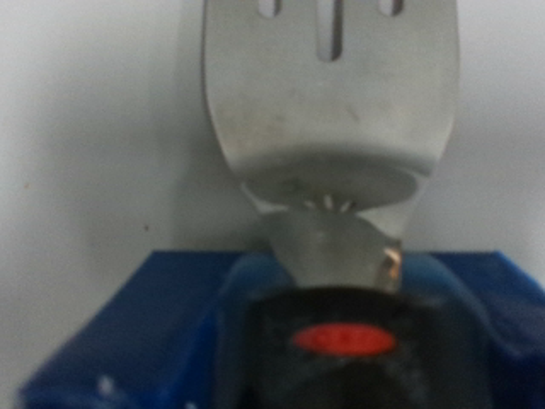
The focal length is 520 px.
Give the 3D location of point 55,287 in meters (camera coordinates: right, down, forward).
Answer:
(-0.043, 0.016, 0.101)

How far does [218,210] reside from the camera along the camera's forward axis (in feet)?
0.33

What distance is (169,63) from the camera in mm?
103

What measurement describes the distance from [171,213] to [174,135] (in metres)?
0.01

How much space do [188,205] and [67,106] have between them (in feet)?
0.10

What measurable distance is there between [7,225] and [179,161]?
36mm

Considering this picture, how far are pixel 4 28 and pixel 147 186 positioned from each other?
4.2cm

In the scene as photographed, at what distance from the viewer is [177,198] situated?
0.332ft

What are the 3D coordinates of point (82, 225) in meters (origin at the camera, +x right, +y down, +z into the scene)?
(-0.039, 0.004, 0.102)

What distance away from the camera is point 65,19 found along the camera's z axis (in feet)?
0.34

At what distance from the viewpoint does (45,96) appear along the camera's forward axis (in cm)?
10.3

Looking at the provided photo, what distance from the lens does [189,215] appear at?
10.1 cm

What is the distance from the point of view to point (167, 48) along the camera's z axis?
0.10 metres

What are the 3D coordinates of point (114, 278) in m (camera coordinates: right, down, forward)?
(-0.032, 0.014, 0.100)

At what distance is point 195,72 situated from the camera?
0.10m

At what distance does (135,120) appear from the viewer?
0.10 m

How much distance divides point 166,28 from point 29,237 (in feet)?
0.16

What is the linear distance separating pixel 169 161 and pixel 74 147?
1.9 centimetres
